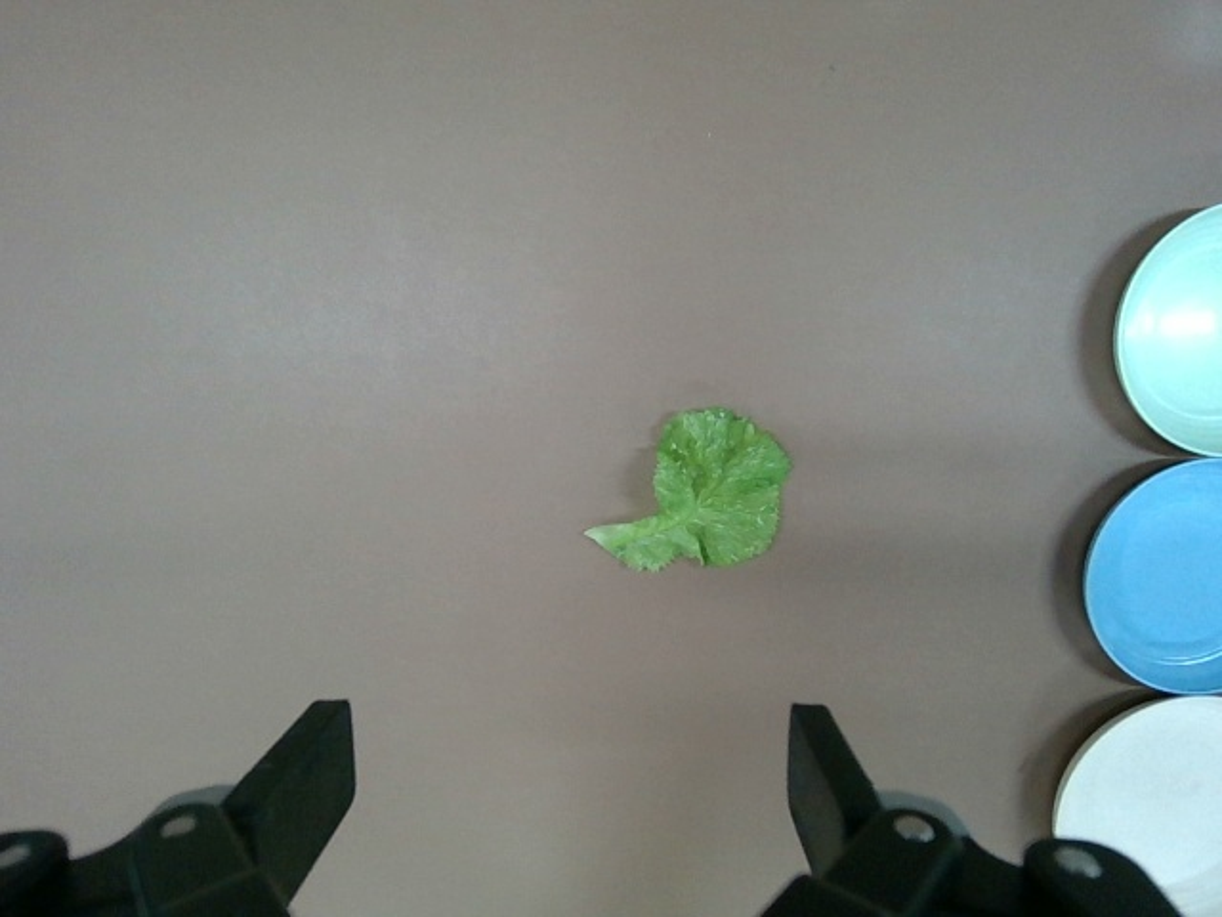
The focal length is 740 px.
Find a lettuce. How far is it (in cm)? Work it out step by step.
Location: (703, 491)
Edge pixels: (654, 570), (760, 428)
Size in the image = √((760 - 654)² + (570 - 428)²) = 177 px
Real size ≈ 14.3 cm
Depth = focal length × real size / size in the image = 740 × 14.3 / 177 = 59.8 cm
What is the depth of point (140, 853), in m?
0.099
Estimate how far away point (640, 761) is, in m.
0.633
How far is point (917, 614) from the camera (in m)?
0.620
